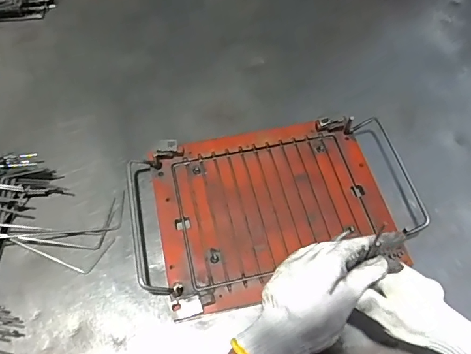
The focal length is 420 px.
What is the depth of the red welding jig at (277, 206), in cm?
55.9
